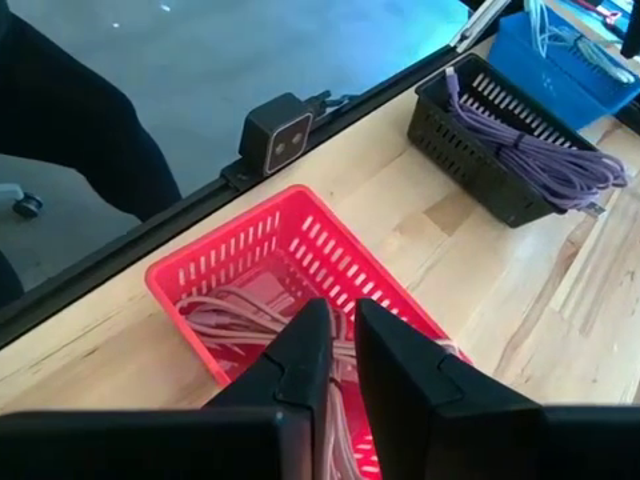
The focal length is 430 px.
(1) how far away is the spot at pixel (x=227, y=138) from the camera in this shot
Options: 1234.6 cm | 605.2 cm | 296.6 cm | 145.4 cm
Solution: 145.4 cm
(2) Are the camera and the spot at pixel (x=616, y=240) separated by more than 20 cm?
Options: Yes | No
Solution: Yes
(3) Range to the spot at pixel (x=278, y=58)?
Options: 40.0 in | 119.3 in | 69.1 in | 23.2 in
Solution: 69.1 in
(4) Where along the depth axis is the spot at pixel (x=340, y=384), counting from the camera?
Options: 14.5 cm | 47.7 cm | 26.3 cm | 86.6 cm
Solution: 26.3 cm
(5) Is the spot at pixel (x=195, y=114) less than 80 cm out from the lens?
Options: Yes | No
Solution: No
